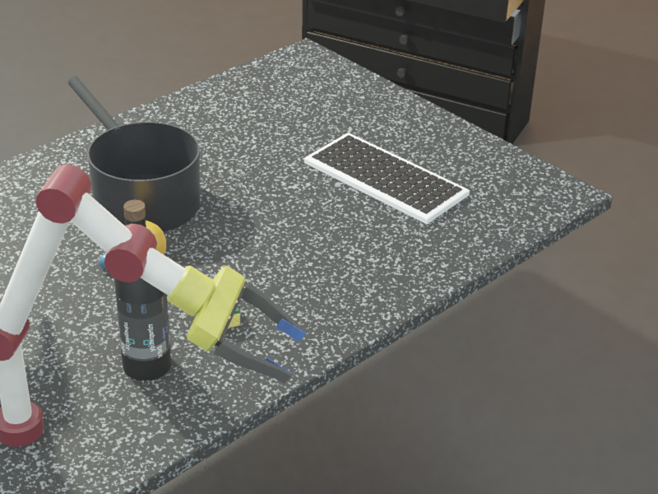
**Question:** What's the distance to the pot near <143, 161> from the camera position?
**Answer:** It's roughly 7.9 ft from the lens.

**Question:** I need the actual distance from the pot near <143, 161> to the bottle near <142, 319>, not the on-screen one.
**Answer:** Looks like 1.9 ft.

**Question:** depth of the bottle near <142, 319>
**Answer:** Around 6.2 ft.

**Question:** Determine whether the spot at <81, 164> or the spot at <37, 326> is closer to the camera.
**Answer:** The spot at <37, 326>, by the look of it.

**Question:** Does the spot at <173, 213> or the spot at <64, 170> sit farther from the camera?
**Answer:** Looks like the spot at <173, 213>.

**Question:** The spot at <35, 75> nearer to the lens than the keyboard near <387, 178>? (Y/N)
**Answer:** N

